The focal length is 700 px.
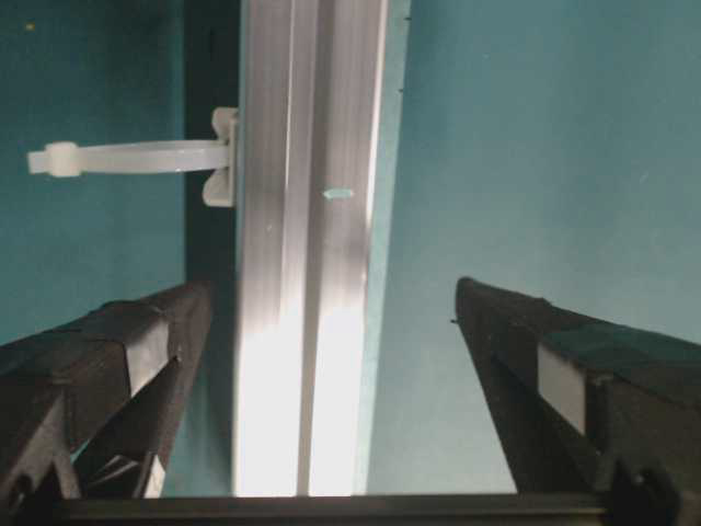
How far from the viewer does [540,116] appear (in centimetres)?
19.4

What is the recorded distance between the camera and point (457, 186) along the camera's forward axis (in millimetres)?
200

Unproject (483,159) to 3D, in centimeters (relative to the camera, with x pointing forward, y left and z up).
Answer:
(19.7, -4.1, 2.8)

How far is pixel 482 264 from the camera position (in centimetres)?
20.7

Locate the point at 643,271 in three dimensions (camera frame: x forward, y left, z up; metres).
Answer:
(0.204, -0.090, -0.004)

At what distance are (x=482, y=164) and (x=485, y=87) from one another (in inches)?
0.85

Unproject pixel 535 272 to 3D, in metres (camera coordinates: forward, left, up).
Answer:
(0.205, -0.058, -0.004)

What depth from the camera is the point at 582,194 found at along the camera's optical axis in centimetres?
20.0

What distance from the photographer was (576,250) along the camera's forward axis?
0.203m

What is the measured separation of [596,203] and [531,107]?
0.034 m

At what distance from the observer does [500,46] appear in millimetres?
188

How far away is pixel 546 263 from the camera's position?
204 millimetres

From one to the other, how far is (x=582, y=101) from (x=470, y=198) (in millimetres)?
40

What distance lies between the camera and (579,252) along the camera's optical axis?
0.204 metres

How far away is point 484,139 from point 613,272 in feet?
0.181

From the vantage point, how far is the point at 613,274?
0.204 metres
